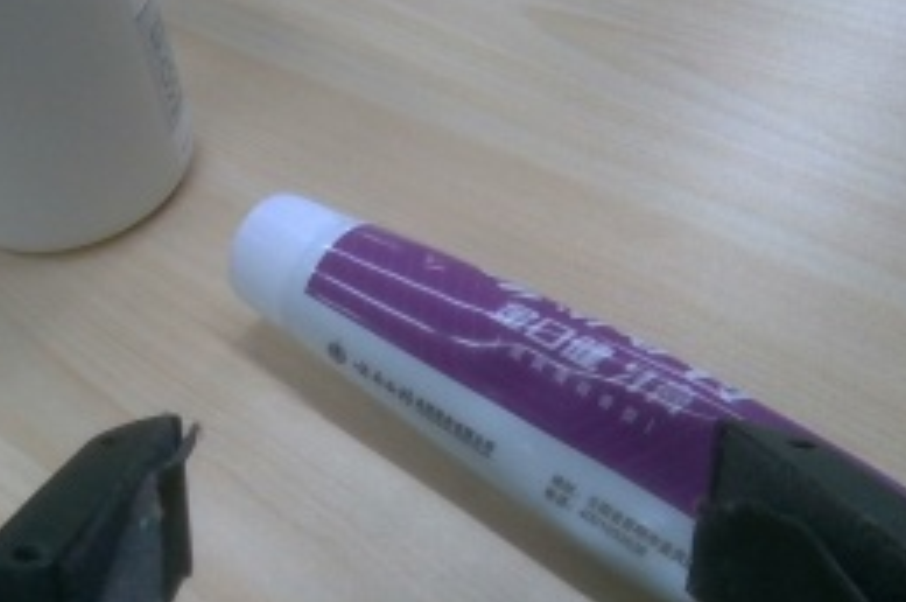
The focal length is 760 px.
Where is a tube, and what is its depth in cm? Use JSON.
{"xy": [508, 376], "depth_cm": 13.5}
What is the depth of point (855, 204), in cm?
18.8
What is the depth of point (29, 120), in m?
0.168
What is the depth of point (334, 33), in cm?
24.7
